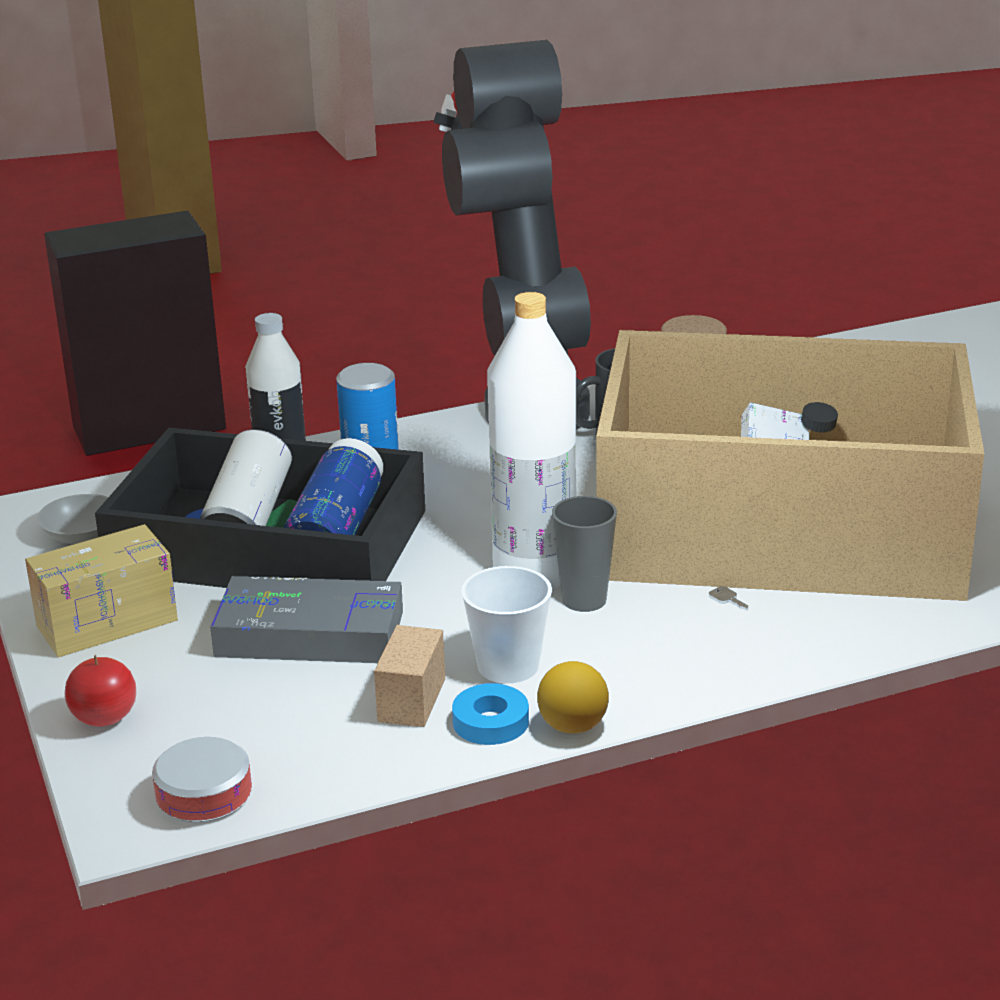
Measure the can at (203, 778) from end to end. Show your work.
Real size: about 8.3 cm
Edge pixels: (154, 786), (250, 772)
Apparent size = sqrt((250 - 154)^2 + (786 - 772)^2) = 97 px
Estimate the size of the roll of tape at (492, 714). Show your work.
Real size: about 7.0 cm
Edge pixels: (452, 714), (528, 714)
Apparent size = 528 - 452 = 76 px
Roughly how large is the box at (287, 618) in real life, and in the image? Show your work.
Real size: about 18.2 cm
Edge pixels: (215, 616), (399, 622)
Apparent size = sqrt((399 - 215)^2 + (622 - 616)^2) = 184 px
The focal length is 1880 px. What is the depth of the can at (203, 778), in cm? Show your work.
Depth = focal length * real size / apparent size = 1880 * 8.3 / 97 = 160.9 cm
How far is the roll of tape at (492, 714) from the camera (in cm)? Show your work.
Depth = focal length * real size / apparent size = 1880 * 7.0 / 76 = 173.2 cm
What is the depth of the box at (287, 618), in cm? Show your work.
Depth = focal length * real size / apparent size = 1880 * 18.2 / 184 = 186.0 cm
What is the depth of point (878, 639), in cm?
185.9
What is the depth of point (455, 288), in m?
4.243
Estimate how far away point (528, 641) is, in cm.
178.2
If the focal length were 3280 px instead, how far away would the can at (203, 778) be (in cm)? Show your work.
Depth = focal length * real size / apparent size = 3280 * 8.3 / 97 = 280.7 cm
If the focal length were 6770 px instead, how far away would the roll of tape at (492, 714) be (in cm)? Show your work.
Depth = focal length * real size / apparent size = 6770 * 7.0 / 76 = 623.6 cm
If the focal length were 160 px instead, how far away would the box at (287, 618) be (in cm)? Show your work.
Depth = focal length * real size / apparent size = 160 * 18.2 / 184 = 15.8 cm
